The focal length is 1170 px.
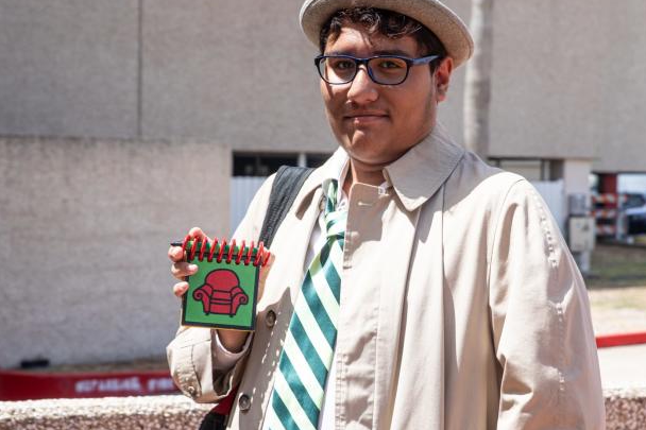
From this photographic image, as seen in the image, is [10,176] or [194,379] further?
[10,176]

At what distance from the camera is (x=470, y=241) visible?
86.3 inches

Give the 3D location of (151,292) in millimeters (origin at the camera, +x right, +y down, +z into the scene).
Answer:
(-1860, 844, 12797)

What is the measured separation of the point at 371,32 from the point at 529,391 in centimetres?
78

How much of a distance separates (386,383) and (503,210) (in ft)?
1.29

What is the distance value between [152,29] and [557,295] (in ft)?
71.0

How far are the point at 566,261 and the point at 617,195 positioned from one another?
1303 inches

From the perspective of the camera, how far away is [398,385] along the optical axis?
85.0 inches

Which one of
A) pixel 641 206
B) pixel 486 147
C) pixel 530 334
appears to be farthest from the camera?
pixel 641 206

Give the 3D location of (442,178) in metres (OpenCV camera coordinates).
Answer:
(0.24, -0.07, 2.31)

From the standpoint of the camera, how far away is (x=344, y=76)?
236 centimetres

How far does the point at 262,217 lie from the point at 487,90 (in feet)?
48.7

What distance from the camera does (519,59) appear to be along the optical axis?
96.3 feet

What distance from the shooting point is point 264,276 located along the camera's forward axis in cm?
251

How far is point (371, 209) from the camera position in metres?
2.33

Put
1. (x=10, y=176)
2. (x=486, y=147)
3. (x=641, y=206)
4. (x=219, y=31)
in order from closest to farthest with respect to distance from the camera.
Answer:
1. (x=10, y=176)
2. (x=486, y=147)
3. (x=219, y=31)
4. (x=641, y=206)

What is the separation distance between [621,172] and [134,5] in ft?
53.2

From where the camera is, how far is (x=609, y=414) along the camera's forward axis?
140 inches

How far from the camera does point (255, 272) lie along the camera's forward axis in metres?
2.44

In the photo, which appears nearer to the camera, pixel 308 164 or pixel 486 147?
pixel 486 147

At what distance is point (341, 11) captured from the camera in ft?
7.92

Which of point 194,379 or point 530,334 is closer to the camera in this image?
point 530,334

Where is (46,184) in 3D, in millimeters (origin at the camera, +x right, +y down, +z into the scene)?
(-2851, -314, 12273)
